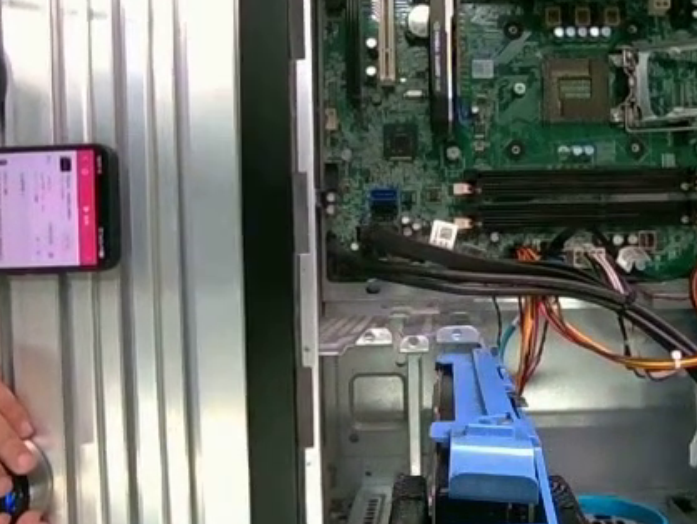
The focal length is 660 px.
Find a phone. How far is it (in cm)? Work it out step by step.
Location: (20, 209)
Edges: (11, 149), (17, 272)
Span in pixels = sqrt((17 - 11)**2 + (272 - 149)**2) = 123 px
Real span ~ 7.8 cm
Depth = focal length * real span / span in pixels = 660 * 7.8 / 123 = 41.9 cm
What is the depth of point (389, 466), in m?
0.42
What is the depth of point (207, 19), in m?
0.42
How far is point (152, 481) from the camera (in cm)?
42.3
